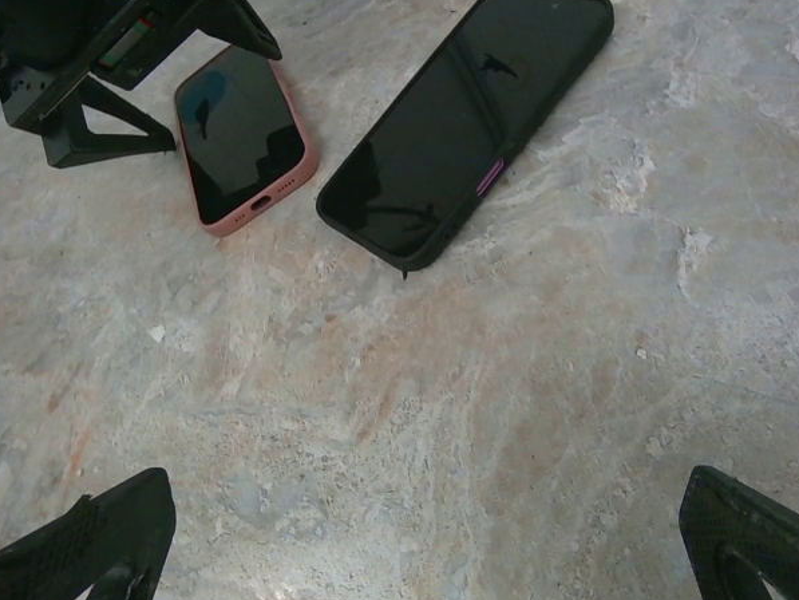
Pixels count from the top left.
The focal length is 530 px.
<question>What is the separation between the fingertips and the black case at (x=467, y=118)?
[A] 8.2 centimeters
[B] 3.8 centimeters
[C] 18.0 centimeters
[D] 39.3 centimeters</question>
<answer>[C]</answer>
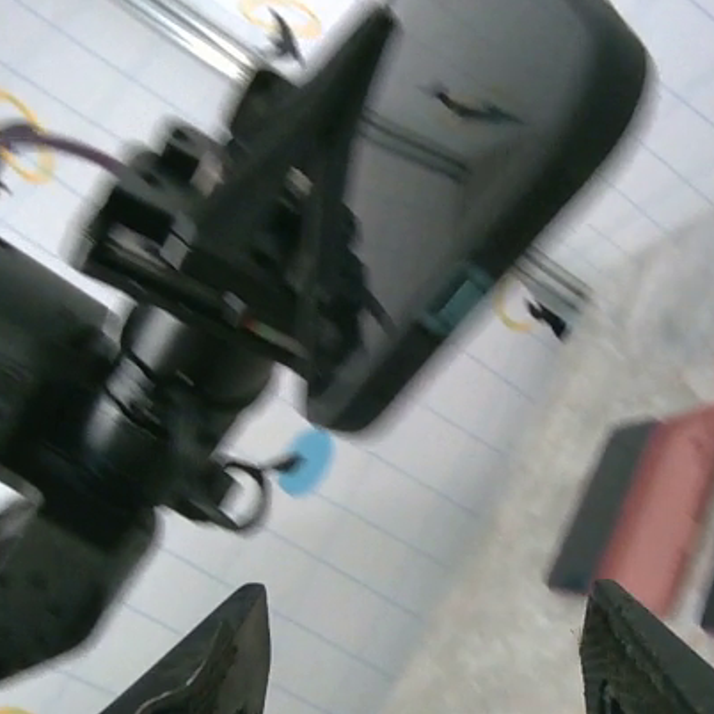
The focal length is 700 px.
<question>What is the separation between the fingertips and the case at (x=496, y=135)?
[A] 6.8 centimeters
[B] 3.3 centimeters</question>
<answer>[A]</answer>
